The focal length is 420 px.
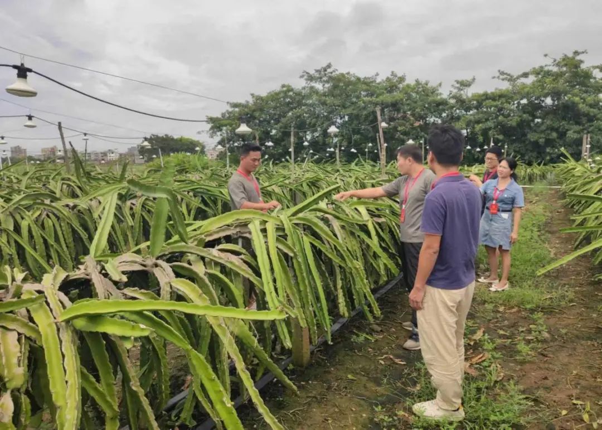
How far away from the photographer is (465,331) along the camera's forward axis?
2.97 metres

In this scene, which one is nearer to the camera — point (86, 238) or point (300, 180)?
point (86, 238)

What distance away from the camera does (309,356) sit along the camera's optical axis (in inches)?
91.4

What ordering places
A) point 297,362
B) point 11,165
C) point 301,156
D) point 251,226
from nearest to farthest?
point 251,226
point 297,362
point 11,165
point 301,156

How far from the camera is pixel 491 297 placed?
357cm

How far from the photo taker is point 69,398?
0.88 metres

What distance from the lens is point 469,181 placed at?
6.60 feet

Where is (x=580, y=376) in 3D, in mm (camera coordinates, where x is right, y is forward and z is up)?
(1563, 2320, -904)

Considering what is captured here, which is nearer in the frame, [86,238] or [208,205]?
[86,238]

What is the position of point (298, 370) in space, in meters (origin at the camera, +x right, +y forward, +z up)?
(-0.01, 2.35, -0.88)

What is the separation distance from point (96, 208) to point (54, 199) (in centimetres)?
27

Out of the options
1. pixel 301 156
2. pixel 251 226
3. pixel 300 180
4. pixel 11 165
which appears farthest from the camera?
pixel 301 156

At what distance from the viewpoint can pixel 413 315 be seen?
279cm

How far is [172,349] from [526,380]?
2.17 meters

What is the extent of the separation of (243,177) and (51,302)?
7.34ft

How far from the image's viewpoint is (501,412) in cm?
201

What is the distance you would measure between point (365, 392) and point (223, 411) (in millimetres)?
1404

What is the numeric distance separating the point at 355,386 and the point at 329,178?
318 cm

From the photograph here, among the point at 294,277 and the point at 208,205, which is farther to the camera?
the point at 208,205

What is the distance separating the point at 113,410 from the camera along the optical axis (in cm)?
103

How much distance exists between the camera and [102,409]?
41.6 inches

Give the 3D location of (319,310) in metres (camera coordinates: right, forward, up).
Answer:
(0.09, 2.07, -0.48)

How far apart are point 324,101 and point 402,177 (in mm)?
21208
